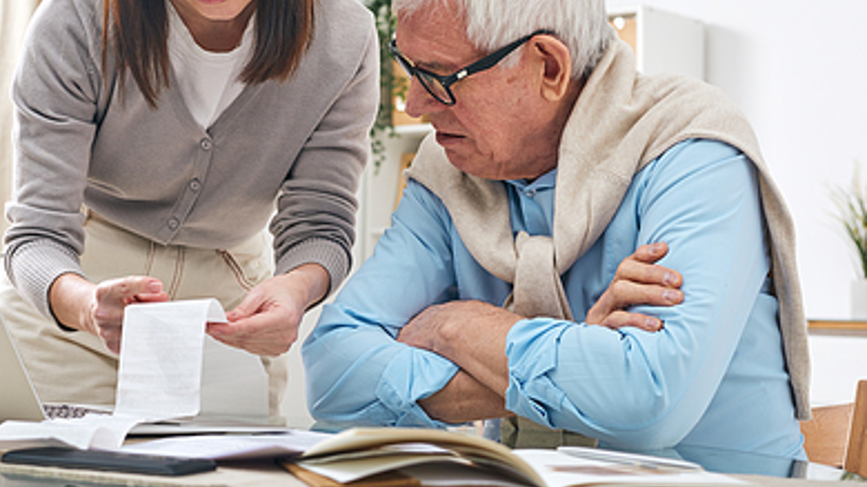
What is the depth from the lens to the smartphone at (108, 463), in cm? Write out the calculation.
Opposite edges: (6, 452), (215, 470)
Real span across the view ≈ 13.9 cm
Span in pixels = √((215 - 6)² + (470 - 452)²) = 210 px
Focal length ≈ 1100 px
Depth = focal length × real span / span in pixels = 1100 × 13.9 / 210 = 72.8 cm
